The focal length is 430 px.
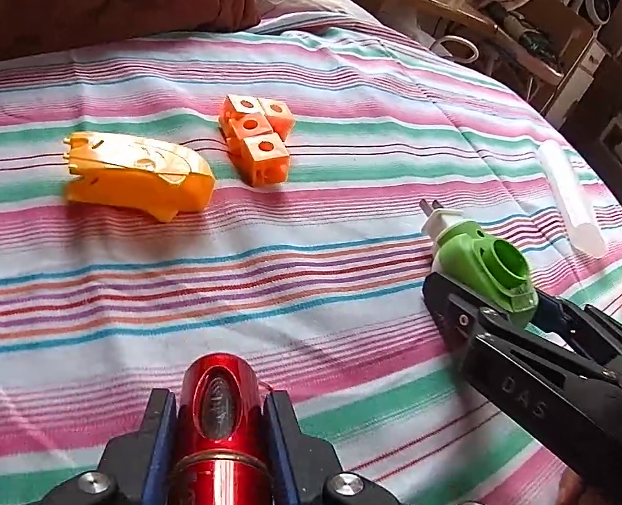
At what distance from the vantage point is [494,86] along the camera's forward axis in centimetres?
56.1

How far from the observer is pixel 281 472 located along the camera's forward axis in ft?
0.26

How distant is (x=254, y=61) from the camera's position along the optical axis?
1.044 feet

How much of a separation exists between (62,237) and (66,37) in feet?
0.61

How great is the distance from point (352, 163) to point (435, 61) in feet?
1.11

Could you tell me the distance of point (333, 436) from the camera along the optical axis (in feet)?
0.49

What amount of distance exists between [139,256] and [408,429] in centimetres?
13.6

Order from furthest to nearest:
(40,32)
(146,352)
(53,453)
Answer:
1. (40,32)
2. (146,352)
3. (53,453)

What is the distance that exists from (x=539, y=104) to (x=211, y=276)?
6.931 feet

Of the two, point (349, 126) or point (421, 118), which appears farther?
point (421, 118)

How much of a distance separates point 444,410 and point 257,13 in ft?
1.32

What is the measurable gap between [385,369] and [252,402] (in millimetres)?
85

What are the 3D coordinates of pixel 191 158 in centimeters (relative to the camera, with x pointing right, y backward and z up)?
(-5.3, -18.5, 4.3)

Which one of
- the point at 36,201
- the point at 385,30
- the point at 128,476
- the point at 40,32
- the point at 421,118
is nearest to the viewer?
the point at 128,476

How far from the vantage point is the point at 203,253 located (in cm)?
18.4

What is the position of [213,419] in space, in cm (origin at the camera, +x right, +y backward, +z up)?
(-2.4, -10.0, -4.2)

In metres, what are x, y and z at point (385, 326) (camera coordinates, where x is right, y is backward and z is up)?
(0.036, -0.196, -0.034)

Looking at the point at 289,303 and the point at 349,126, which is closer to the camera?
the point at 289,303

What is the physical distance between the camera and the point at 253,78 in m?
0.30

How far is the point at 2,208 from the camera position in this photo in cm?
15.4

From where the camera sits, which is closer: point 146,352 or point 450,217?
point 146,352

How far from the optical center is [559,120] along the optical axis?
1.95 metres

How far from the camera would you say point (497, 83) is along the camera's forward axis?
586mm
